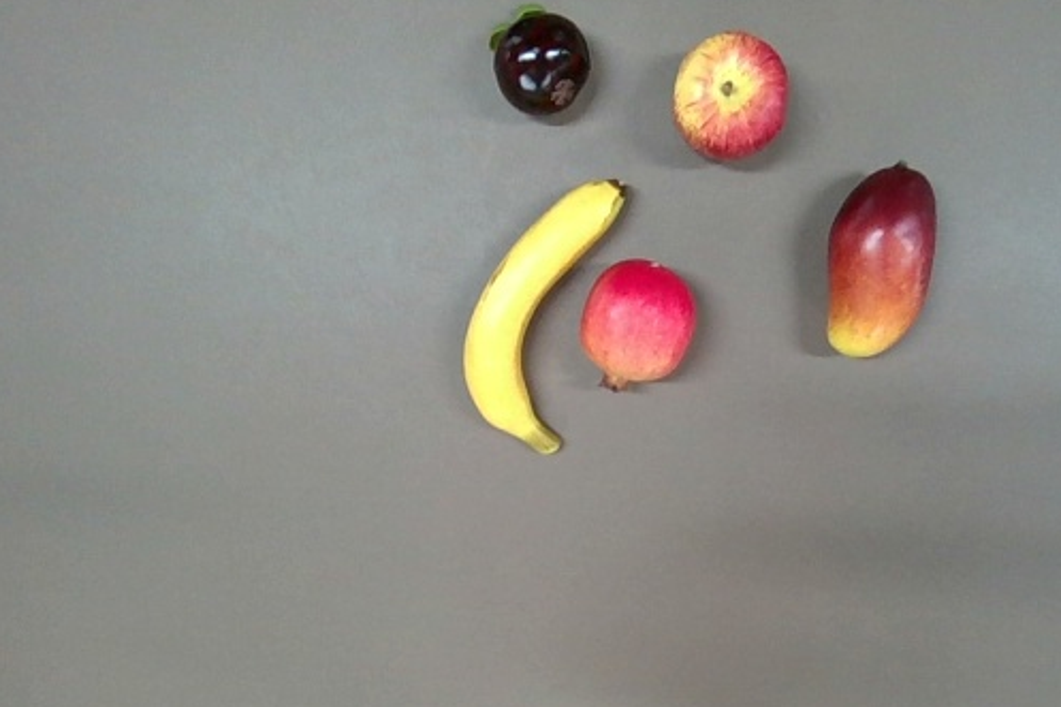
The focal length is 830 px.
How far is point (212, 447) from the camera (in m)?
0.62
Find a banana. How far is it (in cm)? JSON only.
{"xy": [581, 216], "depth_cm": 53.9}
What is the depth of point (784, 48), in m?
0.54
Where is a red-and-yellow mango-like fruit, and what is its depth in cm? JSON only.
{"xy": [880, 244], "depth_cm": 51.2}
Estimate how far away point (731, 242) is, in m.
0.57
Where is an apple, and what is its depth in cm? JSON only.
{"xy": [735, 77], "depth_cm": 48.3}
